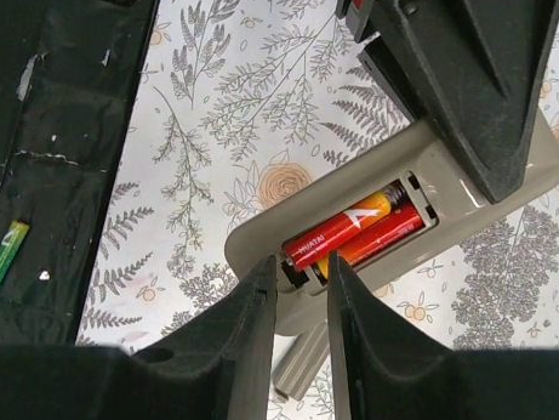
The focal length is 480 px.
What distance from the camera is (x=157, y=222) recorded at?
324 millimetres

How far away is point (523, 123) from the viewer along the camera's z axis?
15.9 centimetres

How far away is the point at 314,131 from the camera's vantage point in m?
0.342

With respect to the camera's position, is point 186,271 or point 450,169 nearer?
point 450,169

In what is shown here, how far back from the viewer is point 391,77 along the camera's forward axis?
0.191 m

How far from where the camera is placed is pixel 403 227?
17.2 centimetres

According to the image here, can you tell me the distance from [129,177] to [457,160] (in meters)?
0.225

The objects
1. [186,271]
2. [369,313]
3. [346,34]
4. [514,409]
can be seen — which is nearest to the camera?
[514,409]

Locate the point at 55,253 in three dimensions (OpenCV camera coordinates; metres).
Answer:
(-0.145, 0.028, 0.316)

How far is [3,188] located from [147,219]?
9.2cm

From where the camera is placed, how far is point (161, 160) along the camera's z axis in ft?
1.070

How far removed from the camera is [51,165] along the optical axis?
31.8cm

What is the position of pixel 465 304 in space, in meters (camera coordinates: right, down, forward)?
(0.141, 0.071, 0.354)

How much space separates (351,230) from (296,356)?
0.608 ft

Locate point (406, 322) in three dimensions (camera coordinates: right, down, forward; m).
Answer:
(0.025, 0.022, 0.092)

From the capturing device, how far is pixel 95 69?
0.324 metres

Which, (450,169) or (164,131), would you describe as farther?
(164,131)

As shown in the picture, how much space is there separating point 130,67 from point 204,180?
9.1cm

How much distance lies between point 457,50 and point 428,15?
1.5cm

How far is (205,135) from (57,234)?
0.381 ft

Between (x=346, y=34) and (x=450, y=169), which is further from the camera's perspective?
(x=346, y=34)

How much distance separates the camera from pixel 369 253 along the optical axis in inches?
6.88

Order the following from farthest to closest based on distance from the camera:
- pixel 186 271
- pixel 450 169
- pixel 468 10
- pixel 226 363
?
pixel 186 271, pixel 450 169, pixel 468 10, pixel 226 363
